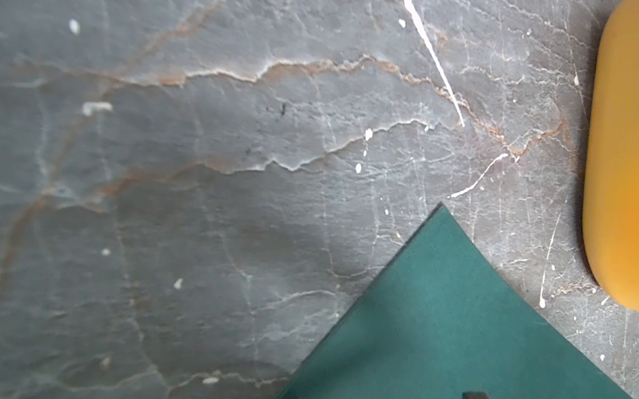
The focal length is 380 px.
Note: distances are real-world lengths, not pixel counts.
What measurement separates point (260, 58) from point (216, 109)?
0.054 ft

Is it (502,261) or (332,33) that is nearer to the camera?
(332,33)

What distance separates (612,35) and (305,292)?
0.545 ft

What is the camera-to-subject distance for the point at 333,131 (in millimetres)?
104

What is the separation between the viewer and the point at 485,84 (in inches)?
5.05

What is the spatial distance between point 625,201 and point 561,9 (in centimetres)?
8.1

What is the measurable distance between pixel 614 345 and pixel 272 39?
0.20 m

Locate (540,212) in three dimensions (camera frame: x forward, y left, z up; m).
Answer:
(0.141, -0.091, -0.005)

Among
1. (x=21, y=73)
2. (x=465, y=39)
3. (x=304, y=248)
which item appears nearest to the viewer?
(x=21, y=73)

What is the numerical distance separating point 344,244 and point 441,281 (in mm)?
38

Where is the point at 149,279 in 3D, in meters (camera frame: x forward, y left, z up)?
(0.086, 0.034, -0.016)

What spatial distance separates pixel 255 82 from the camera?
3.76 inches

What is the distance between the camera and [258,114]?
96 millimetres

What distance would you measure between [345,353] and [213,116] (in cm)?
6.7

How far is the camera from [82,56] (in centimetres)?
8.2

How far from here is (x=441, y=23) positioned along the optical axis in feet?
0.39

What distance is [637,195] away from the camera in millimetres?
125

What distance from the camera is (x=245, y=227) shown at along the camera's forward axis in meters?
0.09

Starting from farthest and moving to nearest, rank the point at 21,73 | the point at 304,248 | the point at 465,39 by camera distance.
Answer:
the point at 465,39 > the point at 304,248 > the point at 21,73

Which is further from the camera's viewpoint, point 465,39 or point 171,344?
point 465,39

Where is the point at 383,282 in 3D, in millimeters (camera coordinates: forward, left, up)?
(110, -20, -23)

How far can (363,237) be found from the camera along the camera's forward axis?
107 millimetres
